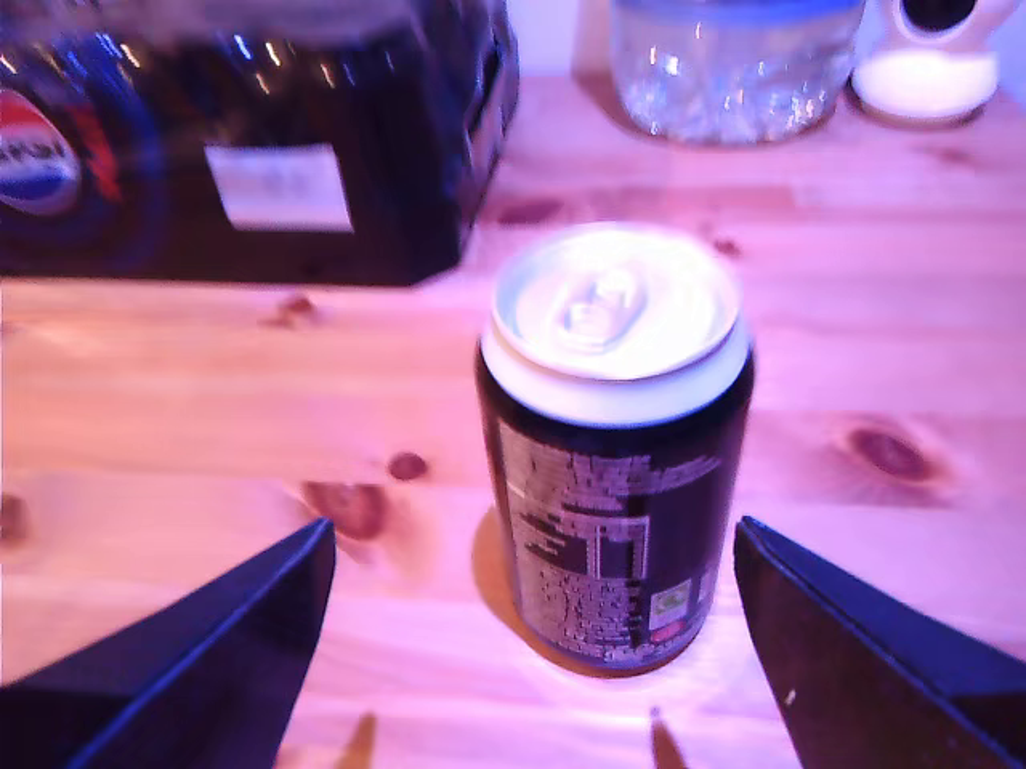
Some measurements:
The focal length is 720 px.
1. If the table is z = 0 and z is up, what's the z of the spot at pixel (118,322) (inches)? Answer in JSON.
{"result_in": 0.0}
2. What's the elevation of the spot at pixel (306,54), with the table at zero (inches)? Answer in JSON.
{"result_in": 4.3}
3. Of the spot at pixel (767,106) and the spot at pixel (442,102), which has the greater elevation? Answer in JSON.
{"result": "spot at pixel (442,102)"}
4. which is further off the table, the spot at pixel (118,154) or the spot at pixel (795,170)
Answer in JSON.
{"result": "spot at pixel (118,154)"}
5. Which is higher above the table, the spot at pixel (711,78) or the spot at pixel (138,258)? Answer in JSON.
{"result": "spot at pixel (711,78)"}
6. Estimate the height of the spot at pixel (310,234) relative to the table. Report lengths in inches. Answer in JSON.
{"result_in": 1.2}
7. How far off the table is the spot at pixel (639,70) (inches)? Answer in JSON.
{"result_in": 1.6}
